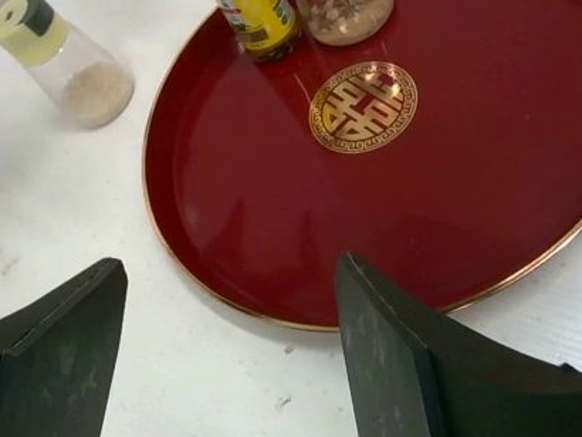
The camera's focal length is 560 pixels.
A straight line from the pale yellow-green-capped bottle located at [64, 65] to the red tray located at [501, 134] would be 30.7 cm long.
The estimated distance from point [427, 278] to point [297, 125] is 13.8 cm.
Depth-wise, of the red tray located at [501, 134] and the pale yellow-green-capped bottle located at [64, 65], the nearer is the red tray.
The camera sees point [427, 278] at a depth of 29.1 cm.
